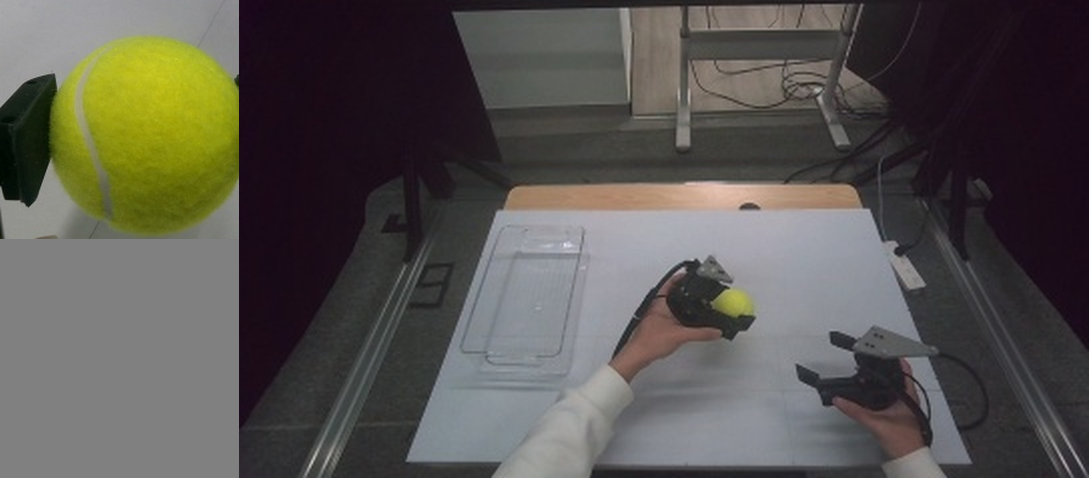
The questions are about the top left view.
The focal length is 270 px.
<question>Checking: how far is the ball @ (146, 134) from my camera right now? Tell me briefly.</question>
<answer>Depth: 0.077 metres.</answer>
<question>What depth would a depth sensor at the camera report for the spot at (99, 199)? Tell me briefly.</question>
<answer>That's 0.084 metres.</answer>
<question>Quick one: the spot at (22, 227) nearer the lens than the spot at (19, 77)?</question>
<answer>Yes</answer>
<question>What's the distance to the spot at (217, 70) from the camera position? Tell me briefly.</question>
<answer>About 0.090 metres from the camera.</answer>
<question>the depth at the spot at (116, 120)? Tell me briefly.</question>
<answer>Its depth is about 0.079 metres.</answer>
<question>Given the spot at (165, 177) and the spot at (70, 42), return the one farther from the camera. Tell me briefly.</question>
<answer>The spot at (70, 42) sits farther back.</answer>
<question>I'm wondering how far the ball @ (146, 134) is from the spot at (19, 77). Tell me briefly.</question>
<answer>About 0.146 metres apart.</answer>
